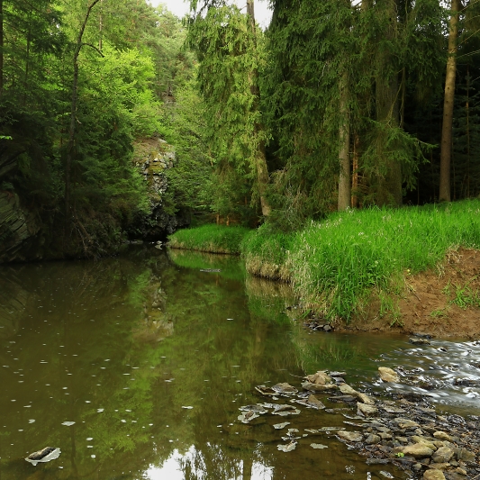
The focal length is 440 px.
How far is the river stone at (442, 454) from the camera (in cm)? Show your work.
Edge pixels: (432, 454), (453, 454)
Physical size ≈ 17.2 cm
Apparent size = 453 - 432 = 21 px
Depth = focal length · physical size / apparent size = 440 · 17.2 / 21 = 360.4 cm
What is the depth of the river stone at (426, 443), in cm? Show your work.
Edge pixels: (411, 436), (437, 447)
Physical size ≈ 24.2 cm
Apparent size = √((437 - 411)² + (447 - 436)²) = 28 px
Depth = focal length · physical size / apparent size = 440 · 24.2 / 28 = 380.3 cm
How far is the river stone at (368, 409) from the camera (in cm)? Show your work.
Edge pixels: (356, 407), (378, 412)
Physical size ≈ 22.5 cm
Apparent size = √((378 - 356)² + (412 - 407)²) = 23 px
Depth = focal length · physical size / apparent size = 440 · 22.5 / 23 = 430.4 cm
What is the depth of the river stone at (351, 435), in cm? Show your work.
Edge pixels: (335, 435), (362, 437)
Physical size ≈ 24.8 cm
Apparent size = √((362 - 335)² + (437 - 435)²) = 27 px
Depth = focal length · physical size / apparent size = 440 · 24.8 / 27 = 404.1 cm
